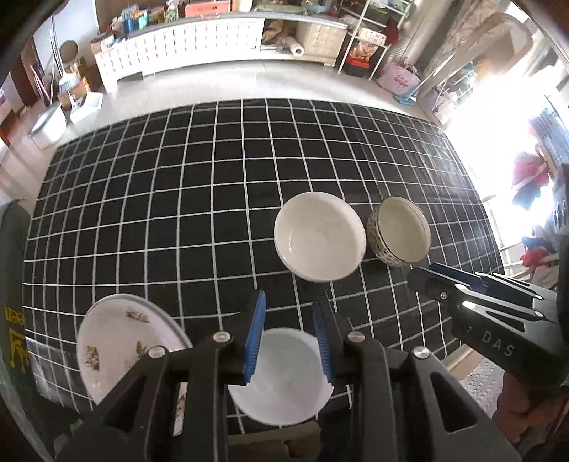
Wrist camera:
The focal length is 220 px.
From the lens, the surface at (230, 334) is about 8.1 centimeters away.
The camera's distance to the surface at (245, 289) comes out to 27.5 centimeters.
The surface at (288, 114) has a depth from the camera of 39.7 centimeters.
Measured from the camera, the surface at (281, 327) is 26.6 centimeters away.
